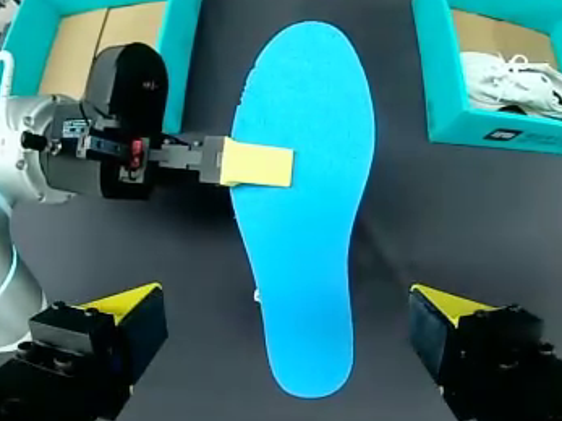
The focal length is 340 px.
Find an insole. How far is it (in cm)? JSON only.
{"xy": [306, 104], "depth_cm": 20.6}
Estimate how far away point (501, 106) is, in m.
0.509
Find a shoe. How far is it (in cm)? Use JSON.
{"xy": [536, 88], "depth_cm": 44.3}
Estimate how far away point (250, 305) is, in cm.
48.6
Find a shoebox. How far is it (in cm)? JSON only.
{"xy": [468, 7], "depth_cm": 57.1}
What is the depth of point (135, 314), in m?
0.083
